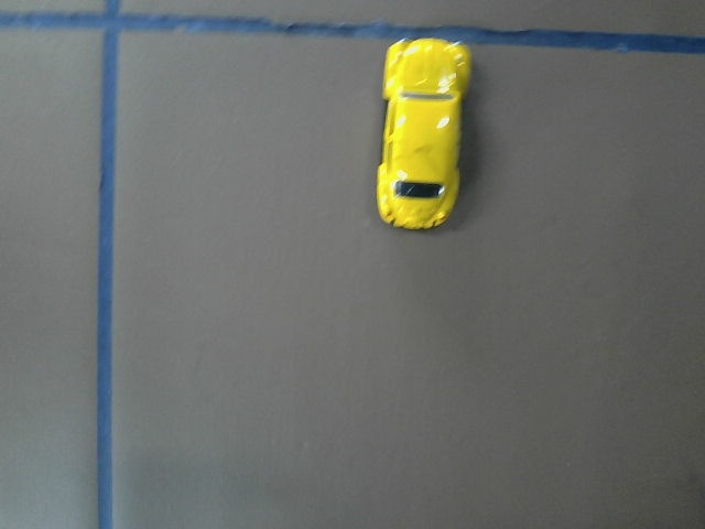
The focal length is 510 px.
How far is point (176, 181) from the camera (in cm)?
32.8
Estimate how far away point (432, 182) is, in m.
0.28
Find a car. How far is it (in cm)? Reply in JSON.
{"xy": [426, 71], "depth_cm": 28.6}
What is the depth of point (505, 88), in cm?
30.9
